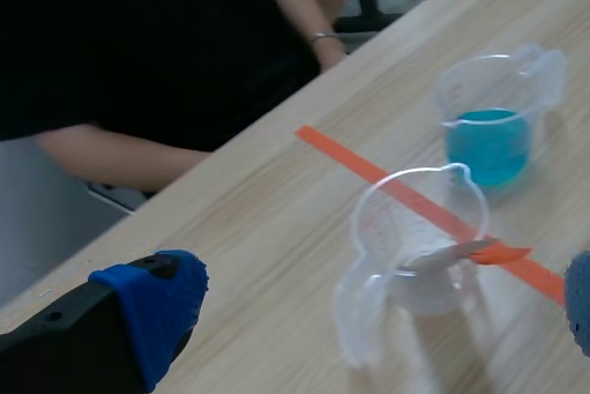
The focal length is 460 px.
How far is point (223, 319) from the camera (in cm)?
40.9
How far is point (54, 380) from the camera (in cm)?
7.0
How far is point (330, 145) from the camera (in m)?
0.514
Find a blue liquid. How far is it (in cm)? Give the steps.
Position in the image: (493, 149)
Edges: (447, 147), (530, 147)
Size in the image = 530 - 447 = 83 px
Actual size: about 7.2 cm
Depth = focal length * actual size / size in the image = 460 * 7.2 / 83 = 39.9 cm
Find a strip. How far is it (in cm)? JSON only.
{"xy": [545, 281], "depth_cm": 36.0}
